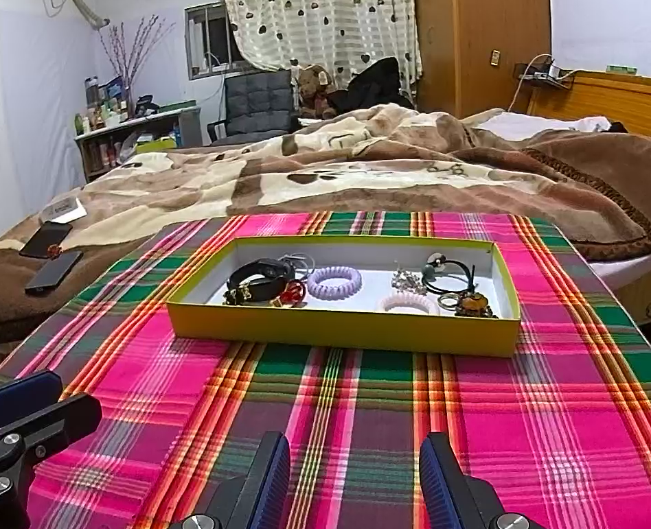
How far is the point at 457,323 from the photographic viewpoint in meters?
0.280

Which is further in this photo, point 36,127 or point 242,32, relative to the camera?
point 242,32

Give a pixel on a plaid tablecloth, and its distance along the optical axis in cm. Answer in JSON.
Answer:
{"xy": [492, 413], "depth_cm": 23.5}

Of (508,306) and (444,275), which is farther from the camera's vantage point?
(444,275)

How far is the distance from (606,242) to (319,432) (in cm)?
72.4

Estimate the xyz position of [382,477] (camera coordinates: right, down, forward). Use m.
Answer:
(0.029, 0.111, 0.199)

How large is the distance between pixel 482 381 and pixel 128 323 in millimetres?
319

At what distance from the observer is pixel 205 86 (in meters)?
2.648

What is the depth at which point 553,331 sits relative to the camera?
308mm

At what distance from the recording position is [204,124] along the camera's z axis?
8.891 feet

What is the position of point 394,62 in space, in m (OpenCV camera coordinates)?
(0.428, -1.364, 2.562)

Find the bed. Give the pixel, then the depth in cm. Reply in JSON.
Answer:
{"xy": [354, 173], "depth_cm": 105.1}

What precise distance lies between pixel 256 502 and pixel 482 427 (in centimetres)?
18.9

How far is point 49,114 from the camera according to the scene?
6.439ft

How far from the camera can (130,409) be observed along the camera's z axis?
26.3cm

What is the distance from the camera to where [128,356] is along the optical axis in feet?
1.062

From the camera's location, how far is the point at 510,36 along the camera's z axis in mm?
1835

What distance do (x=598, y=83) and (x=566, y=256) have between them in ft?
4.975

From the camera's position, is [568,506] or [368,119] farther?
[368,119]
